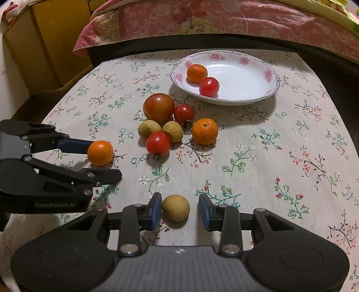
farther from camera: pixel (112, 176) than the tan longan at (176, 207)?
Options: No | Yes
Yes
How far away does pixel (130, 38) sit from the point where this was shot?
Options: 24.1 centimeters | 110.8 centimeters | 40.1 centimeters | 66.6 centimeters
40.1 centimeters
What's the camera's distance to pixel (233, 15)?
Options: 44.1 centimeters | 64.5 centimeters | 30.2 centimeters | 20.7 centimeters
30.2 centimeters
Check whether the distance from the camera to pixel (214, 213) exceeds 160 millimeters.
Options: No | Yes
No
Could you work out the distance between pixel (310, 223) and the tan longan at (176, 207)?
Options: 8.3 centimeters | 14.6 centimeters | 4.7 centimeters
14.6 centimeters
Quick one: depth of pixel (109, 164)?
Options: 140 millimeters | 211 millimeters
211 millimeters
